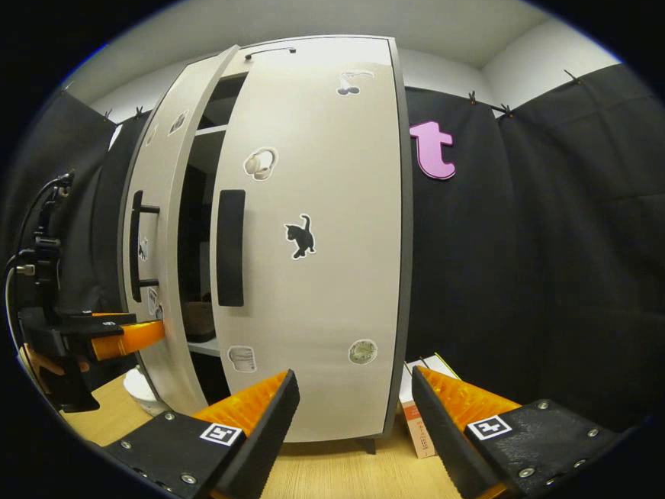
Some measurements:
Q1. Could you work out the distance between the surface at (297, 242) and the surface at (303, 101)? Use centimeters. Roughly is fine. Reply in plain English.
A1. The straight-line distance between the surface at (297, 242) and the surface at (303, 101) is 26 cm.

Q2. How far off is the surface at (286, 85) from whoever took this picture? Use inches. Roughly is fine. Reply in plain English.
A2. Looking through the camera, the surface at (286, 85) is about 13 in away.

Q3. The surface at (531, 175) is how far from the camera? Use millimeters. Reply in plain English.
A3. In camera coordinates, the surface at (531, 175) has a depth of 768 mm.

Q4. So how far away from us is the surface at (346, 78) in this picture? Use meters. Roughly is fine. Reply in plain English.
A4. The camera is separated from the surface at (346, 78) by 0.35 m.

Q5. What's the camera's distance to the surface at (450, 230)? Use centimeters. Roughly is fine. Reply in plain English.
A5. Along the camera's viewing axis, the surface at (450, 230) is 84 cm out.

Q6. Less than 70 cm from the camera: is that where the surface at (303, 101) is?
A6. Yep

